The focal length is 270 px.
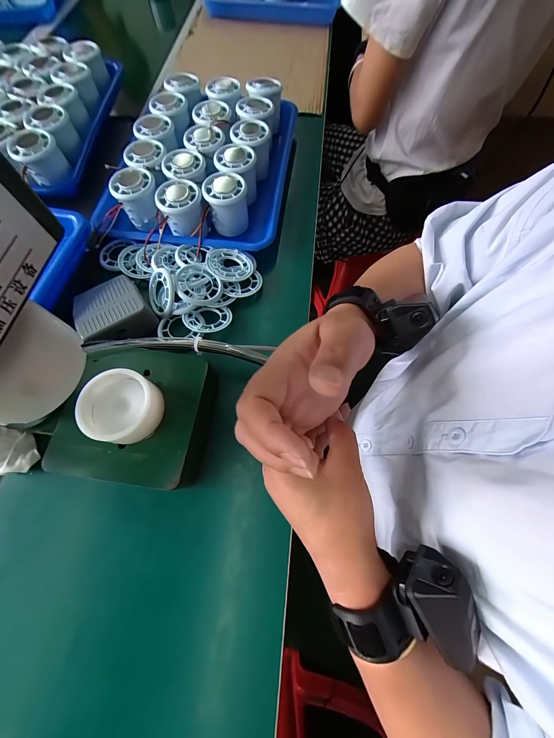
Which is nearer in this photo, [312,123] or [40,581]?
[40,581]

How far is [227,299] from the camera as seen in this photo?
33.1 centimetres

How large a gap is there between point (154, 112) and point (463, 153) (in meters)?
0.602

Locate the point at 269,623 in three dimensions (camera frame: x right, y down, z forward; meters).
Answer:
(-0.007, 0.220, 0.230)

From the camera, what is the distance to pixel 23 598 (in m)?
0.237

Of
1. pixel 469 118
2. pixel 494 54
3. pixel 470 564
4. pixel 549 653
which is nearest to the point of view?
pixel 549 653

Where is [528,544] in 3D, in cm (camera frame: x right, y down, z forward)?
(13.2, 9.2, 14.0)

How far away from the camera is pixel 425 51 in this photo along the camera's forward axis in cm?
44.3

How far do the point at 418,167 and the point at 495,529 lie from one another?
66.7 centimetres

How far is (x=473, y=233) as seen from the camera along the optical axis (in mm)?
250

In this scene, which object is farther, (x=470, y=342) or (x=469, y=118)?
(x=469, y=118)

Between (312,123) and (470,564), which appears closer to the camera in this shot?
(470,564)

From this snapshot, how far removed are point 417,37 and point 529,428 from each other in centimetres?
62.0

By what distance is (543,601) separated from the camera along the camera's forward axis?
134 millimetres

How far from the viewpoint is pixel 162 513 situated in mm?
256

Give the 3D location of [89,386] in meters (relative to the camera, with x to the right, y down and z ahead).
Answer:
(-0.158, 0.015, 0.225)

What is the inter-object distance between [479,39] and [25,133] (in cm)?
66.8

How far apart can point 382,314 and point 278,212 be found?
26.0cm

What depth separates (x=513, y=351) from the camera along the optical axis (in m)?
0.179

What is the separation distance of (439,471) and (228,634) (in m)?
0.221

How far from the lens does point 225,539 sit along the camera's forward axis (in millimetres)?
251

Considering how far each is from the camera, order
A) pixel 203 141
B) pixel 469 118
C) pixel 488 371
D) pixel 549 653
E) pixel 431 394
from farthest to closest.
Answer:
pixel 469 118, pixel 203 141, pixel 431 394, pixel 488 371, pixel 549 653

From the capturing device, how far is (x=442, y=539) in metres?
0.183
